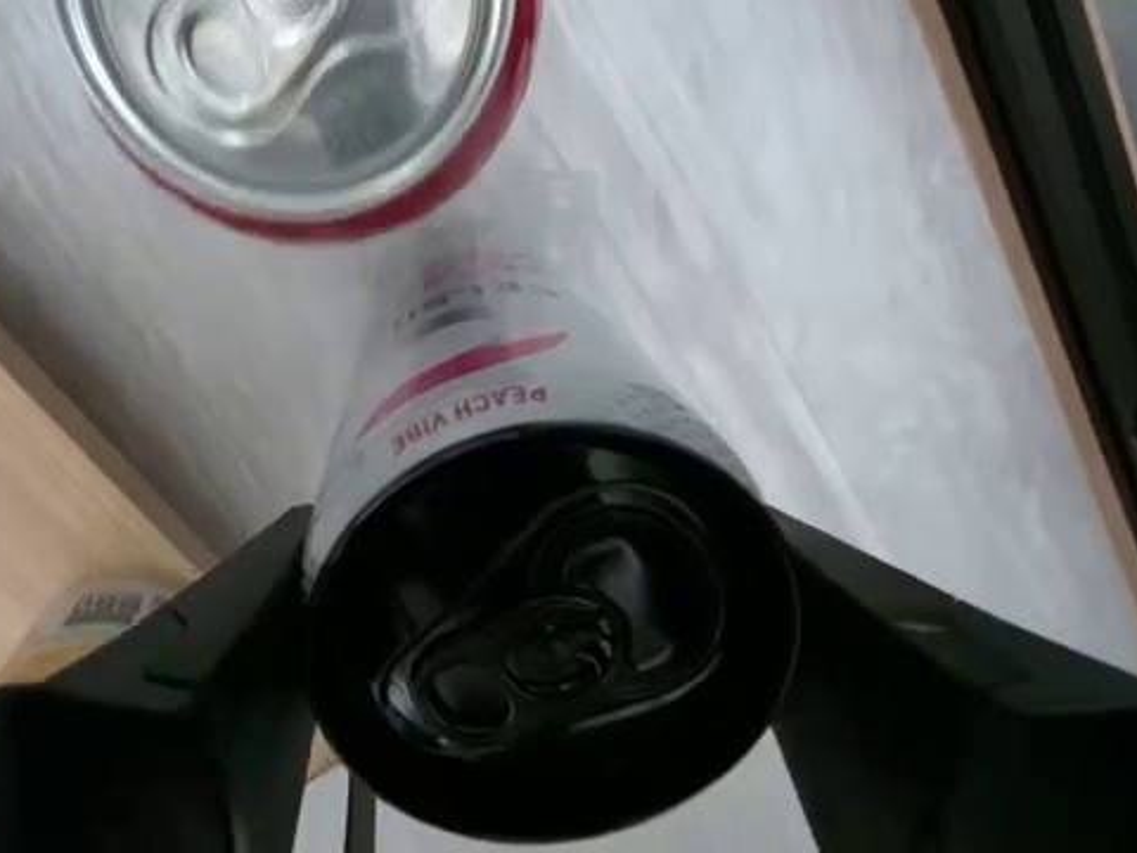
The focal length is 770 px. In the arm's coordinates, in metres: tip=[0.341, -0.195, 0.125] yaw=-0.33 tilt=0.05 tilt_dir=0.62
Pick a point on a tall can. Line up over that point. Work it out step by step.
Tall can: at (553, 612)
Spot straight below the gripper: (539, 556)
Gap right in the image ≈ -0.002 m
Gap up in the image ≈ 0.009 m (as if seen from straight overhead; perspective puts the point's pixel below the landing spot)
Image right, in the arm's axes = (cos(yaw), sin(yaw)) = (cos(-0.33), sin(-0.33)) = (0.946, -0.324)
Image up, in the arm's axes = (-sin(yaw), cos(yaw)) = (0.324, 0.946)
Move = gap right * image right + gap up * image up = -0.002 * (0.946, -0.324) + 0.009 * (0.324, 0.946) = (0.001, 0.009) m
Target = tip + move = (0.341, -0.195) + (0.001, 0.009) = (0.342, -0.186) m
Distance to move = sqrt(0.001^2 + 0.009^2) = 0.009 m
Lined up already (within 0.02 m)? 0.009 < 0.02, so yes
